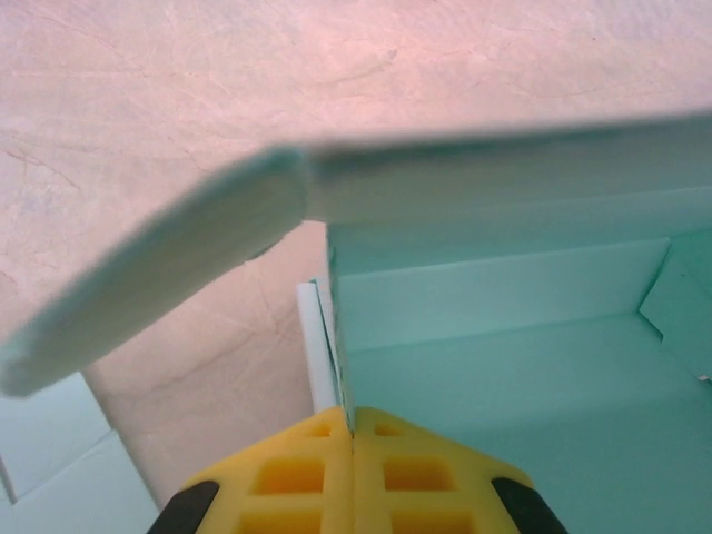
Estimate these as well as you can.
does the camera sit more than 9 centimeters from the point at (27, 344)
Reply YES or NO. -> YES
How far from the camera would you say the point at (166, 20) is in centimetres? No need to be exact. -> Depth: 29 centimeters.
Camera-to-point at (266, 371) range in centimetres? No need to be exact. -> Roughly 18 centimeters.
